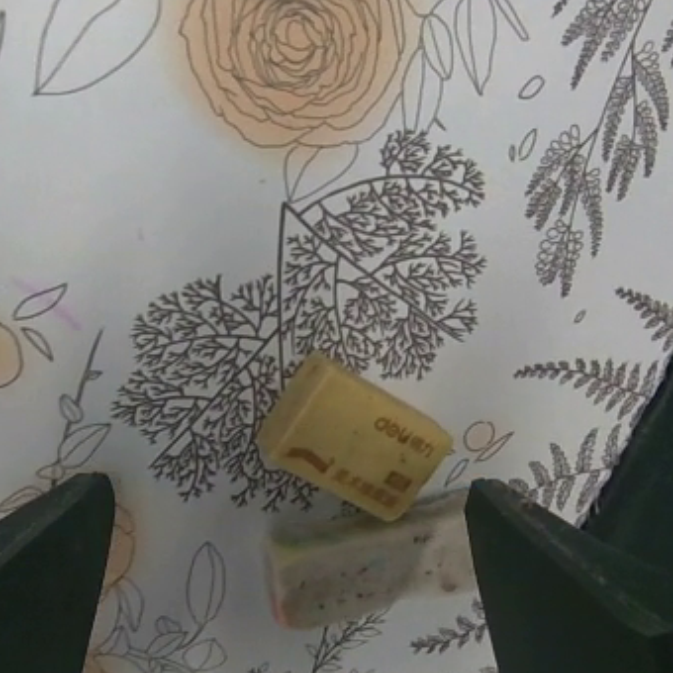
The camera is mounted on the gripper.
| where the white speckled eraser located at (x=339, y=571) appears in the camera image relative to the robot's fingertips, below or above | below |
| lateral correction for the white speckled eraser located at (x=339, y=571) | right |
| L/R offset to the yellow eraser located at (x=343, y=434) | 10 mm right |
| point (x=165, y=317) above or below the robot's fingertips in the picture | above |
